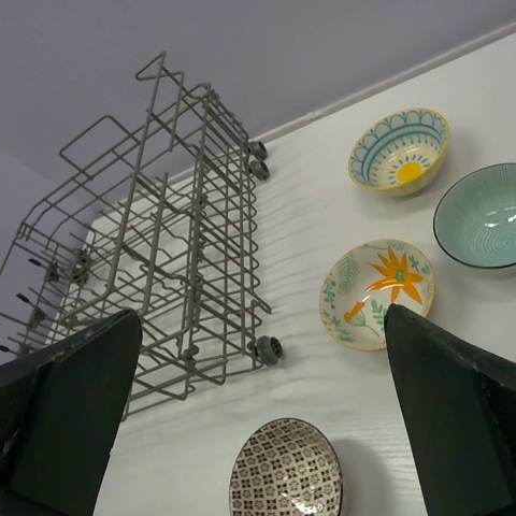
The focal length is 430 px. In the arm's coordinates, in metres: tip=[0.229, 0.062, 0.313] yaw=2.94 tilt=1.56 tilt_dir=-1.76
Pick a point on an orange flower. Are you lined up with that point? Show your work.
Orange flower: pixel (398, 278)
Where the gripper would land, going straight down: (479, 475)
Error right in the picture: about -0.023 m
Error up in the picture: about 0.193 m
Picture right, in the arm's axes = (cos(yaw), sin(yaw)) = (cos(2.94), sin(2.94)) = (-0.980, 0.200)
Picture up, in the arm's axes = (-sin(yaw), cos(yaw)) = (-0.200, -0.980)
Move = error right * picture right + error up * picture up = -0.023 * (-0.980, 0.200) + 0.193 * (-0.200, -0.980) = (-0.016, -0.194) m
Goal = tip + move = (0.229, 0.062) + (-0.016, -0.194) = (0.213, -0.132) m
Distance to move = sqrt((-0.016)^2 + (-0.194)^2) = 0.195 m
Lined up (within 0.02 m)? 0.195 >= 0.02, so no
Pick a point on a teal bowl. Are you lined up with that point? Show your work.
Teal bowl: pixel (503, 215)
Where the gripper would land, going straight down: (479, 475)
Error right in the picture: about 0.094 m
Error up in the picture: about 0.215 m
Picture right, in the arm's axes = (cos(yaw), sin(yaw)) = (cos(2.94), sin(2.94)) = (-0.980, 0.200)
Picture up, in the arm's axes = (-sin(yaw), cos(yaw)) = (-0.200, -0.980)
Move = error right * picture right + error up * picture up = 0.094 * (-0.980, 0.200) + 0.215 * (-0.200, -0.980) = (-0.135, -0.192) m
Goal = tip + move = (0.229, 0.062) + (-0.135, -0.192) = (0.094, -0.130) m
Distance to move = sqrt((-0.135)^2 + (-0.192)^2) = 0.235 m
Lined up (within 0.02 m)? 0.235 >= 0.02, so no
